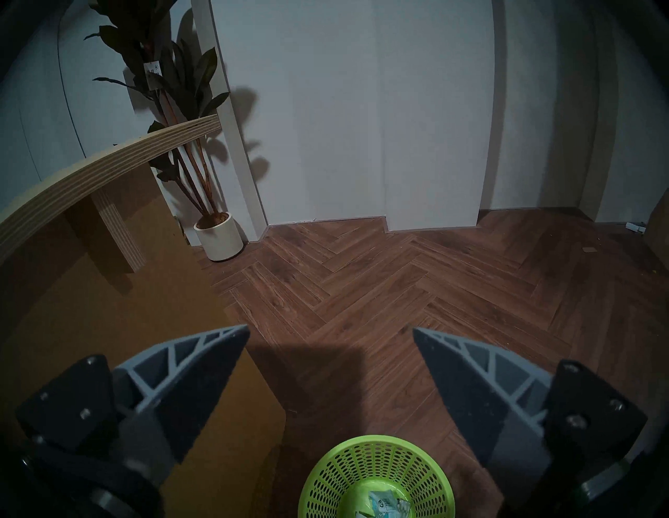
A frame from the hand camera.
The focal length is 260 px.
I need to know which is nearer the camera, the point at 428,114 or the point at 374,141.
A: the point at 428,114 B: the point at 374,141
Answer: A
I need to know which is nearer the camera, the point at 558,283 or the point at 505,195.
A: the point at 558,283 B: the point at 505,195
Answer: A
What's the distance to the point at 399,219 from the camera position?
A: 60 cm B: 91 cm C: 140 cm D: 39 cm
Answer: C
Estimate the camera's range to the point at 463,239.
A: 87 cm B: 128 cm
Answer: B
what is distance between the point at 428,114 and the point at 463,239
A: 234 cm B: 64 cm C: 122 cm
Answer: B
